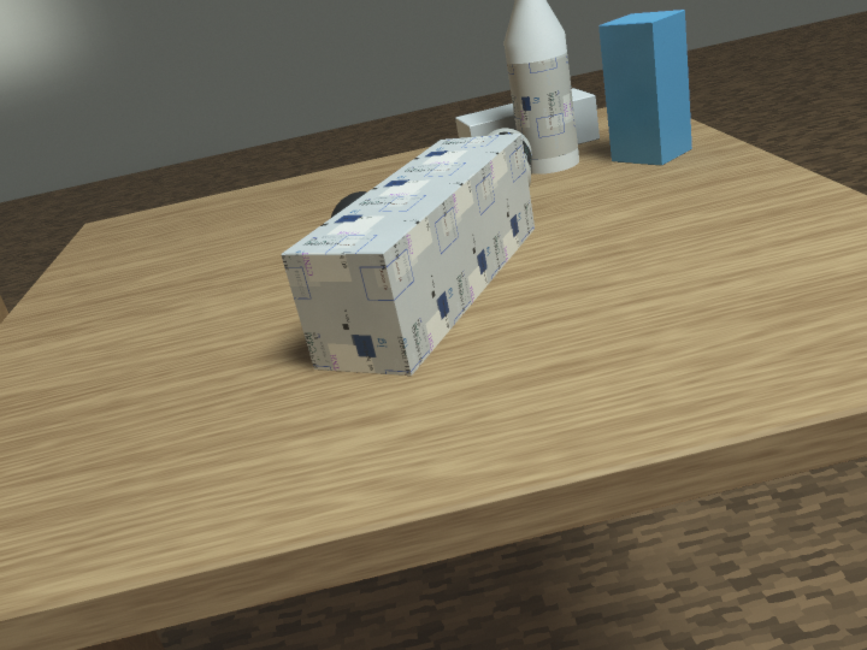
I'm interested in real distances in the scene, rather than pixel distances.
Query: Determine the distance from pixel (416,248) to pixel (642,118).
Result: roughly 363 millimeters
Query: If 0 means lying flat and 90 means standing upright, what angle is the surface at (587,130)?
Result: roughly 90 degrees
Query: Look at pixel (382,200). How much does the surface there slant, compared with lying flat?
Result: roughly 0 degrees
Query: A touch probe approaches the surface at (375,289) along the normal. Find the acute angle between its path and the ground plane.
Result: roughly 0 degrees
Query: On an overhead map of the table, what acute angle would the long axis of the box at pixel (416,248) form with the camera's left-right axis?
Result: roughly 65 degrees
